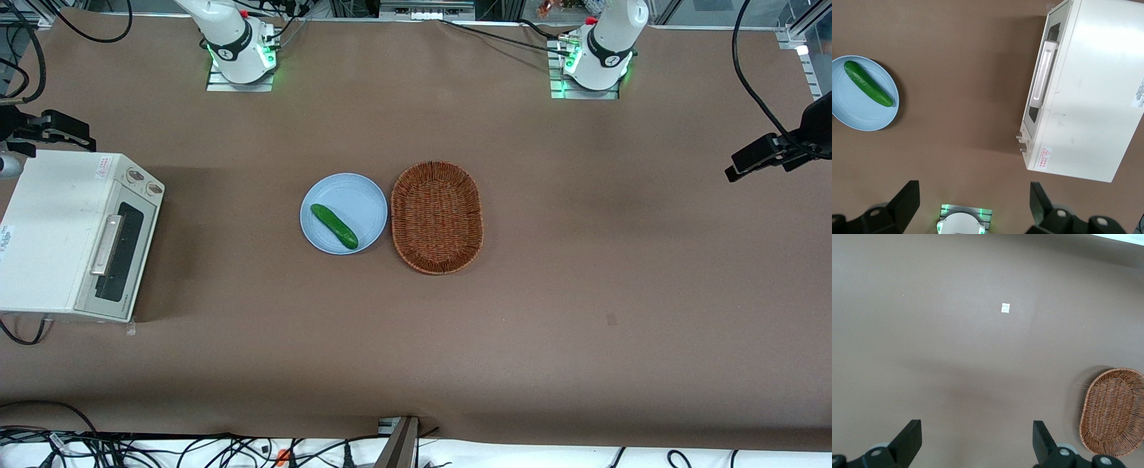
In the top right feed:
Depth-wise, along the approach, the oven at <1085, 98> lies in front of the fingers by 222 millimetres.
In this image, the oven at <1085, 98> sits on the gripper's right.
